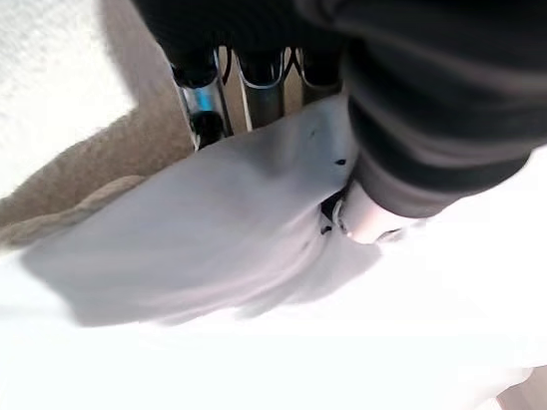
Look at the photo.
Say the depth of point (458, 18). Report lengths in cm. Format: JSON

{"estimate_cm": 6.6}

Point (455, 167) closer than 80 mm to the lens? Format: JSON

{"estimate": false}

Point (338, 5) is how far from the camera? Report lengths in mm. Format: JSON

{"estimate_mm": 79}

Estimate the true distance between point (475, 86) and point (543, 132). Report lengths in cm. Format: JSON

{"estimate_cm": 2.7}

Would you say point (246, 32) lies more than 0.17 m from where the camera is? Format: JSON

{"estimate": false}

